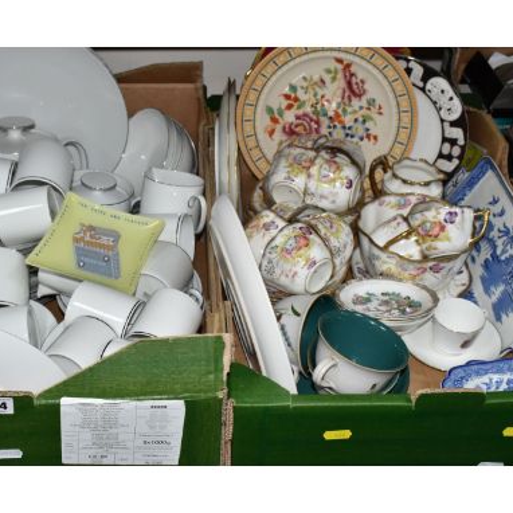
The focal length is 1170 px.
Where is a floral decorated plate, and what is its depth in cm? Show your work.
Position in the image: (325, 102)
Edges: (238, 106), (415, 100)
Apparent size = √((415 − 238)² + (106 − 100)²) = 177 px
Real size ≈ 26.1 cm
Depth = focal length × real size / apparent size = 1170 × 26.1 / 177 = 172.5 cm
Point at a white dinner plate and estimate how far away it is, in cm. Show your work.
Position in the image: (249, 294)
Edges: (215, 202), (292, 392)
Apparent size = √((292 − 215)² + (392 − 202)²) = 205 px
Real size ≈ 24.3 cm
Depth = focal length × real size / apparent size = 1170 × 24.3 / 205 = 138.7 cm
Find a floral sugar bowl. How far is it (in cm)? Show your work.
Position in the image: (399, 262)
Edges: (359, 218), (457, 273)
Apparent size = √((457 − 359)² + (273 − 218)²) = 112 px
Real size ≈ 14.7 cm
Depth = focal length × real size / apparent size = 1170 × 14.7 / 112 = 153.6 cm
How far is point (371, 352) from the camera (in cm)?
144.7
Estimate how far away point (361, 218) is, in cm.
160.9
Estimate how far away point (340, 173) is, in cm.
159.6
